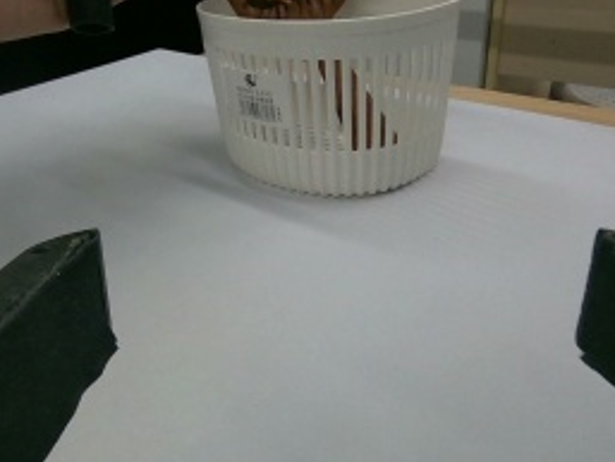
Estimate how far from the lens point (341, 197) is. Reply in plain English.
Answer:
The distance between the lens and point (341, 197) is 12.1 inches.
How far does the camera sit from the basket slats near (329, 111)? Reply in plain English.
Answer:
As far as I can tell, the basket slats near (329, 111) are 10.8 inches from the camera.
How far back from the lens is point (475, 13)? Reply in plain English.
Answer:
Point (475, 13) sits 54.6 inches from the camera.
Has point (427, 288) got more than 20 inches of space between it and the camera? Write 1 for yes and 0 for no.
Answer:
0
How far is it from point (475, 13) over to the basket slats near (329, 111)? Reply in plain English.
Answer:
The straight-line distance between point (475, 13) and the basket slats near (329, 111) is 51.4 inches.
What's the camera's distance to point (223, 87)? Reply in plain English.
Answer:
The estimated depth of point (223, 87) from the camera is 12.0 inches.
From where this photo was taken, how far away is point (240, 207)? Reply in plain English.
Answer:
Point (240, 207) appears at a camera distance of 12.0 inches.
